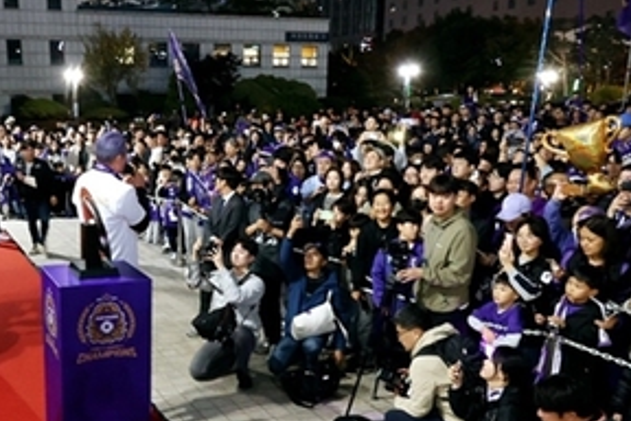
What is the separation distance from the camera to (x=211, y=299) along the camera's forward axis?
7.46 metres

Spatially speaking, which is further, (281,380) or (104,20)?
(104,20)

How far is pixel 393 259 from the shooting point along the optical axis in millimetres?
7251

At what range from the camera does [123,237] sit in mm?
6088

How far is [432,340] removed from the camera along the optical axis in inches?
211

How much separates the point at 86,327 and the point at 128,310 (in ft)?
1.04

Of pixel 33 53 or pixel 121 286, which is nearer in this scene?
pixel 121 286

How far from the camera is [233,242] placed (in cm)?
691

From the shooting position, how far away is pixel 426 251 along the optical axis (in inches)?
263

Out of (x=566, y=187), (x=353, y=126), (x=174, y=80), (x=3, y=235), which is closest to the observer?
(x=566, y=187)

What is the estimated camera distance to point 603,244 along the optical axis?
18.6 ft

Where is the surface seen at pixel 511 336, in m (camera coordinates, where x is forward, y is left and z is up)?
(5.48, -1.42, -0.96)

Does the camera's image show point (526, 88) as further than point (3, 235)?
Yes

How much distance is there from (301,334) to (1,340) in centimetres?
341

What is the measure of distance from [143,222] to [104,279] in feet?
4.52

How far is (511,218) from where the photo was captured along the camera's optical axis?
7.31m

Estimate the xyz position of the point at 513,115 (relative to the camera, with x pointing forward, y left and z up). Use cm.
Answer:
(2487, -629, 304)

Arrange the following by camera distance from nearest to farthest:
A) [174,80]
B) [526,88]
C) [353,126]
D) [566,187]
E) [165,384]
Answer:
[165,384], [566,187], [353,126], [174,80], [526,88]

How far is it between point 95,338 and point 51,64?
4567cm

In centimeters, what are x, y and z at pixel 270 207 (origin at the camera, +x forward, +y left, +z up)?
(913, 63, 3)

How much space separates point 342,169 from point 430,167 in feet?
4.24

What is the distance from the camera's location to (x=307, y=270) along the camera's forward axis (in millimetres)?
6448

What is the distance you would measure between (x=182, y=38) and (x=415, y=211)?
46.7 metres
